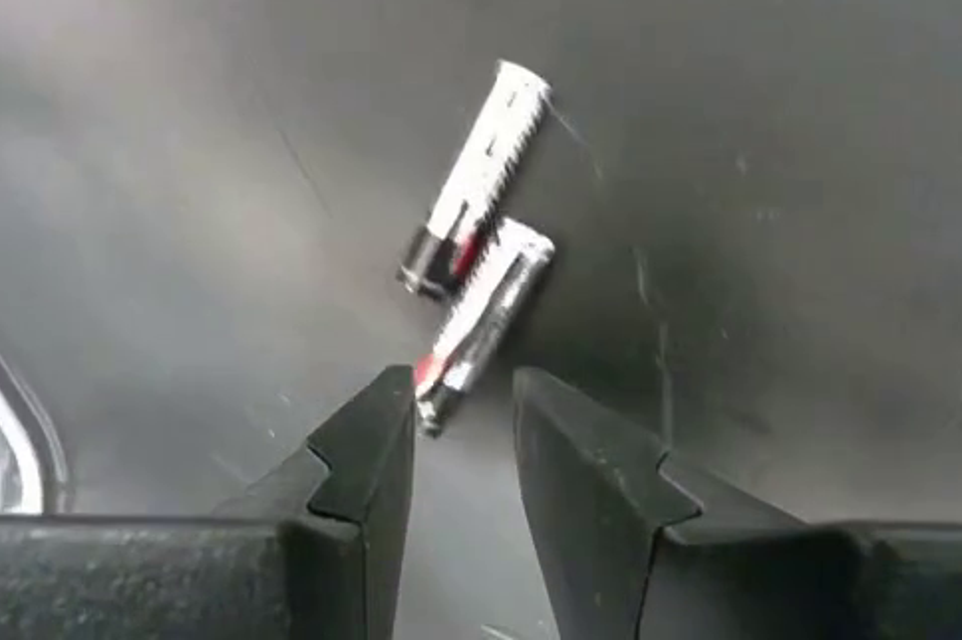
tool-frame planar end effector move to the copper-tipped battery near (444, 251): 0.3 centimeters left, 2.1 centimeters up.
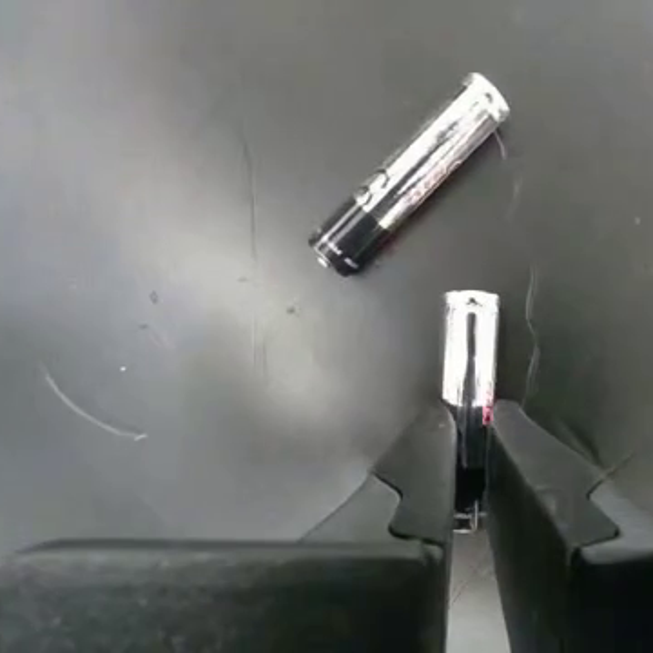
tool-frame planar end effector move to the battery near (392, 193): 1.4 centimeters left, 4.3 centimeters up.
